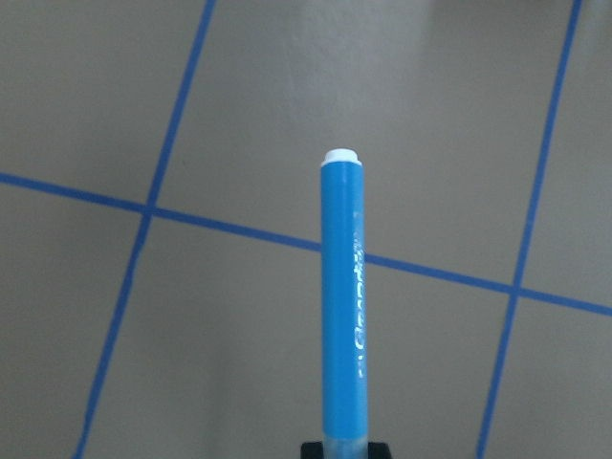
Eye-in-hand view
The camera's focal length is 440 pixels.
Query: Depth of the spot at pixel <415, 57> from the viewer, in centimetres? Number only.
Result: 47.5
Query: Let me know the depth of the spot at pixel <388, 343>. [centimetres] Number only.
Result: 45.3
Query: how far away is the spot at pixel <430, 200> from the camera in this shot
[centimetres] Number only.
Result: 46.8
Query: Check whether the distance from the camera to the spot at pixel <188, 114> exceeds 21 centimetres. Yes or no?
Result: Yes
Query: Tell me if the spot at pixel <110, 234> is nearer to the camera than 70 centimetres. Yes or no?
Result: Yes
